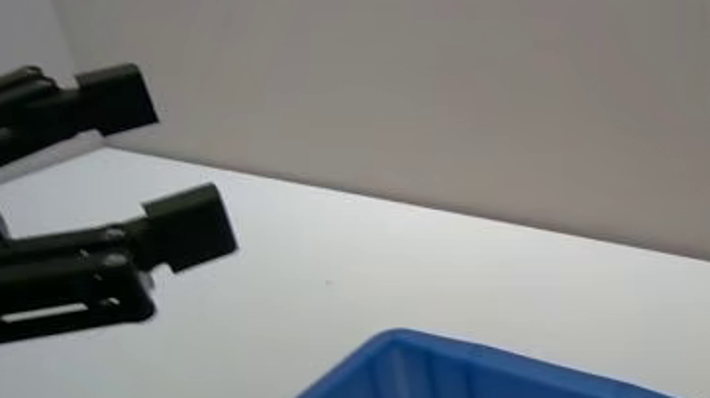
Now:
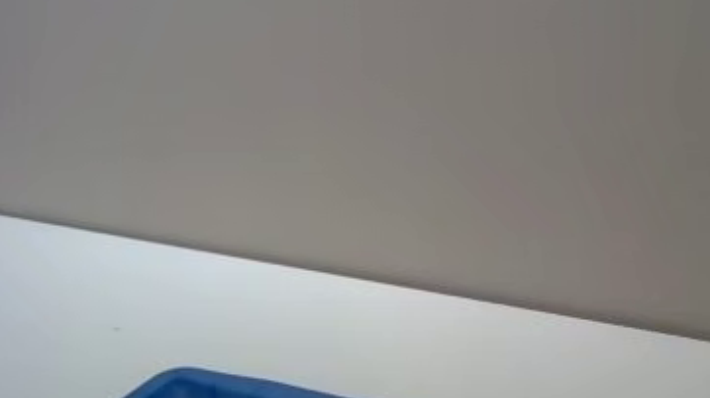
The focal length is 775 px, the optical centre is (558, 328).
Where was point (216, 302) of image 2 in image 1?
[421, 258]
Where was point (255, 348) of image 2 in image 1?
[461, 305]
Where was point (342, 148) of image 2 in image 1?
[546, 95]
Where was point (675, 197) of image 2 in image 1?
out of view
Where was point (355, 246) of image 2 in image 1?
[557, 199]
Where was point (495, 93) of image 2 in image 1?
out of view
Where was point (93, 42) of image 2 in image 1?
out of view
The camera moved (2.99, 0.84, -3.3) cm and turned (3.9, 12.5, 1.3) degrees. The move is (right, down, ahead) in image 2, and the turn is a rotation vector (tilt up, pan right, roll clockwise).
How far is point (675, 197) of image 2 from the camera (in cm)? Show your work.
Match in image 1: out of view, so can't triangulate
Estimated depth ~ 52.6 cm
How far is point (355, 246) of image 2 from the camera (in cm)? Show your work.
Match in image 1: (557, 199)
Lens distortion: small
Without the rotation = (557, 199) rotated by (-3.9, -12.5, -1.3) degrees = (383, 252)
Shift in x = 383 - 355 = 28 px
Pixels from centre = 383 - 558 = -175 px
Depth = (focal length * move right - pixels from centre * move ahead) / shift = (775 * 2.99 - (-175) * (-3.3)) / 28 = (2317.25 - 577.5) / 28 = 1739.75 / 28 = 62.1 cm
